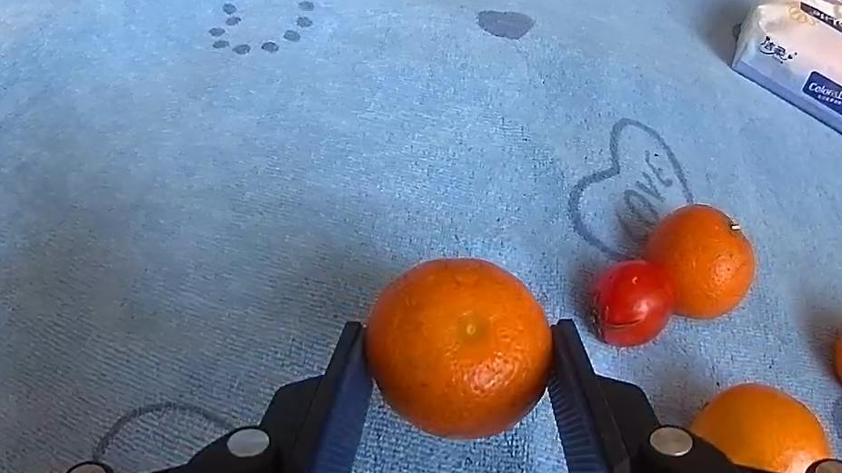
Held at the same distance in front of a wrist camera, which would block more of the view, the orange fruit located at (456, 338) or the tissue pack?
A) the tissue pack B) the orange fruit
A
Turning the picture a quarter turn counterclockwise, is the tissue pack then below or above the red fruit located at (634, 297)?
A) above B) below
A
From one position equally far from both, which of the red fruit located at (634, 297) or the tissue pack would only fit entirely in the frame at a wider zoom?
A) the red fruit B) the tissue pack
B
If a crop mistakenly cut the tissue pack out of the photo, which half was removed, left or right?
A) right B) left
A
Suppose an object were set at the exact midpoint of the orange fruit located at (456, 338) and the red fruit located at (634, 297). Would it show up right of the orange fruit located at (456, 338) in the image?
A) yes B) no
A
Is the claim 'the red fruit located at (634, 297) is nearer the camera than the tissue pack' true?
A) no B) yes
B
